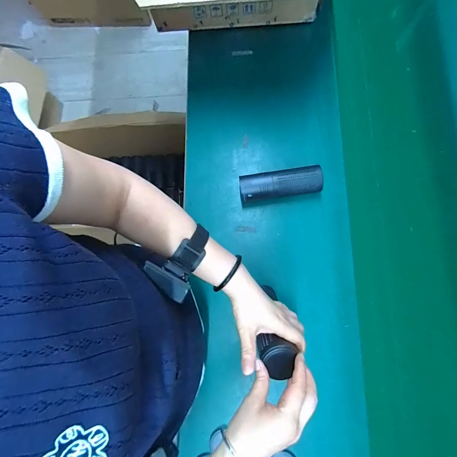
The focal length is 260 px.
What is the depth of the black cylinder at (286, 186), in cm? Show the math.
Opposite edges: (239, 192), (323, 175)
Physical size ≈ 17.4 cm
Apparent size = sqrt((323 - 239)^2 + (192 - 175)^2) = 86 px
Distance from the camera = focal length * physical size / apparent size = 260 * 17.4 / 86 = 52.6 cm
